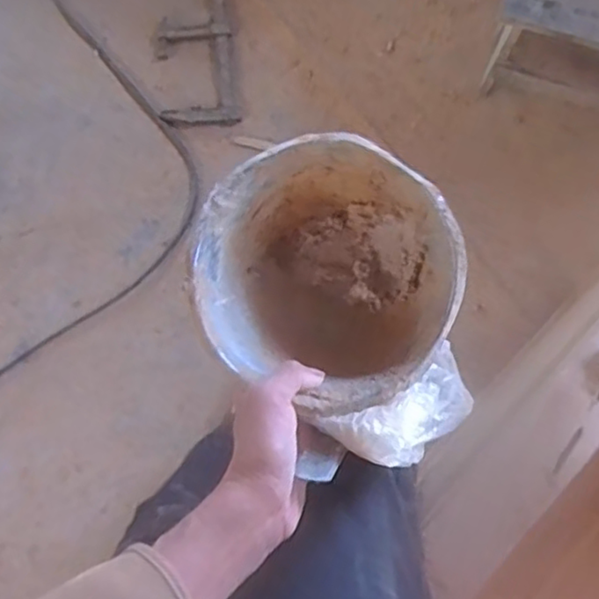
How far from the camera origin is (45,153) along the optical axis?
1.420 metres

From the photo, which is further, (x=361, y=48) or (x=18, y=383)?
(x=361, y=48)

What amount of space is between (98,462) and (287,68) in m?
0.899

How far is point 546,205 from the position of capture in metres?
1.312

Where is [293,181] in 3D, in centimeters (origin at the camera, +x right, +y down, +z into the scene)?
(-0.4, -8.5, 46.9)

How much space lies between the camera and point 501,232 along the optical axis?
4.301ft

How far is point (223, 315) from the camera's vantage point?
46.1 centimetres

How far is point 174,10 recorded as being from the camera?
1.485 meters

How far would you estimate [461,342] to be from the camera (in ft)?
4.178

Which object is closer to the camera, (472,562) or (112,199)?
(472,562)

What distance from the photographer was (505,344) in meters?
1.254

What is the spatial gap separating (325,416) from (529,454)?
203 mm

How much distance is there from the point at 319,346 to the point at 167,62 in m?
1.172

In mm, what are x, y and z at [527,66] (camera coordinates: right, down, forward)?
(509, -520, 1416)

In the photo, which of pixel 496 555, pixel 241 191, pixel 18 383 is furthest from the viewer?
pixel 18 383

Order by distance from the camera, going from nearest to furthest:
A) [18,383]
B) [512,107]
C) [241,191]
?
[241,191], [18,383], [512,107]

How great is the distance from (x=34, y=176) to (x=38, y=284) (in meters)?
0.247

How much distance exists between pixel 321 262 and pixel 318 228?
26 millimetres

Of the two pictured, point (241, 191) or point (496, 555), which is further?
point (496, 555)

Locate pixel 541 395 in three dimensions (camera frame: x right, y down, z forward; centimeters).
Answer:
(20.5, 8.1, 55.2)

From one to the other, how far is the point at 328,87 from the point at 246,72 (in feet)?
0.610

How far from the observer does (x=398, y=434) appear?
40.3cm

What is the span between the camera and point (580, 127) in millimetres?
1306
